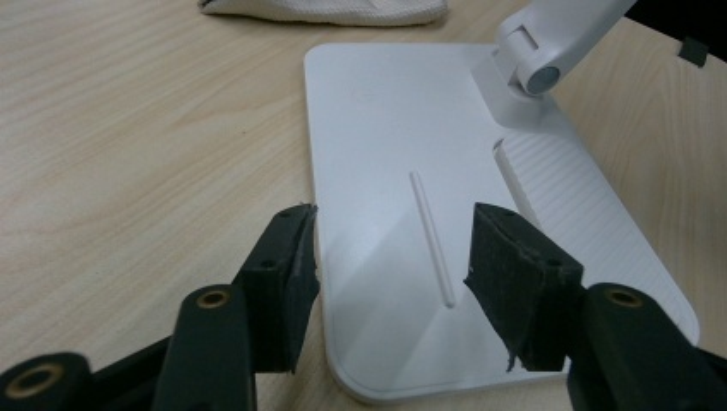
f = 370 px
point-to-point distance the spot at <532, 98>–the spot at <278, 278> (cm): 16.7
more distant of the spot at <645, 62> / the spot at <278, 278>: spot at <645, 62>
the spot at <606, 172> camera distance (cm): 20.2
point-to-point distance the spot at <412, 394>–the spot at <645, 62> (cm): 32.2
depth of the spot at <722, 244> (cm): 18.6
camera depth of the spot at <532, 98> (cm): 18.5
the spot at <412, 394> distance from lens (cm): 11.6
the spot at <360, 83> z-depth (cm): 19.4
